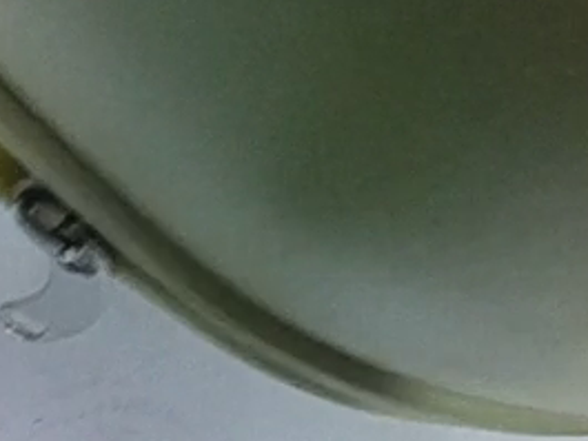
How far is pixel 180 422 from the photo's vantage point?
210 millimetres

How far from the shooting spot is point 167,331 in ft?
0.698

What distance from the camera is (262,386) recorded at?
0.704 ft

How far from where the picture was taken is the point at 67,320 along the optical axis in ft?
0.687

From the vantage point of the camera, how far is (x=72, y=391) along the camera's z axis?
0.679 feet

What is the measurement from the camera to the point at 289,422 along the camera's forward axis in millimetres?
214

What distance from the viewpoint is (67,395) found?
20.7 centimetres
